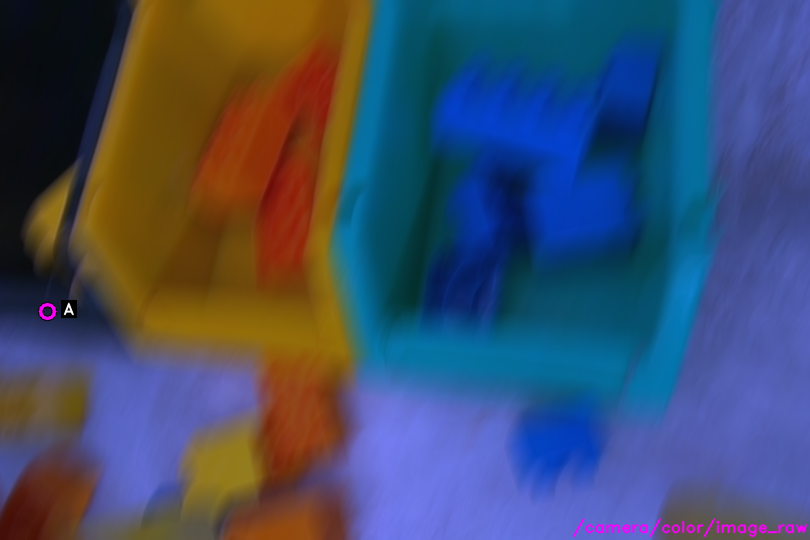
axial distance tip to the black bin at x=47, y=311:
0.18 m
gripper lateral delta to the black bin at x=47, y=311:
left: 0.20 m
